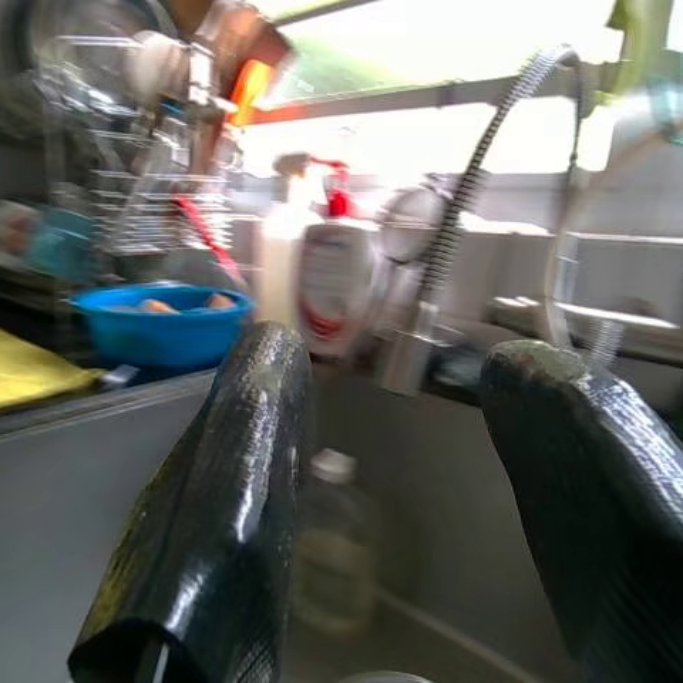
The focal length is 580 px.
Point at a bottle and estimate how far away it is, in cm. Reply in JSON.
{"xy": [333, 589], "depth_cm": 51.0}
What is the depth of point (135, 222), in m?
0.644
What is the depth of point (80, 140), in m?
0.652
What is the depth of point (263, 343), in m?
0.087
